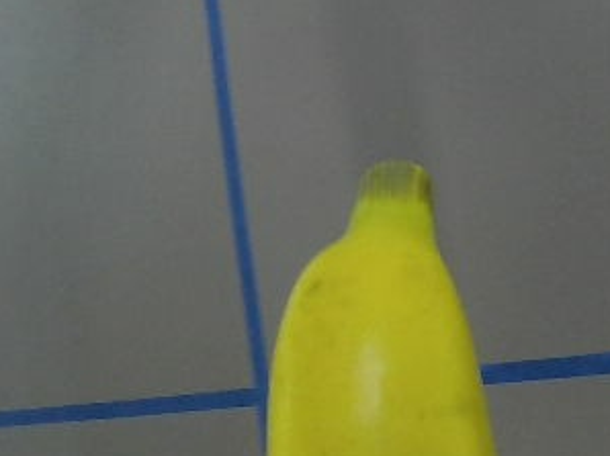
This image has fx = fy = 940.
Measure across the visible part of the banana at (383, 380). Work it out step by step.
True size ≈ 3.2 cm
Edge pixels: (273, 380), (480, 380)
Size in pixels = 480 − 273 = 207 px
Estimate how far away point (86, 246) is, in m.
0.571
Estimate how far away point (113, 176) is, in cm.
57.3
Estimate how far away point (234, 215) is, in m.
0.539
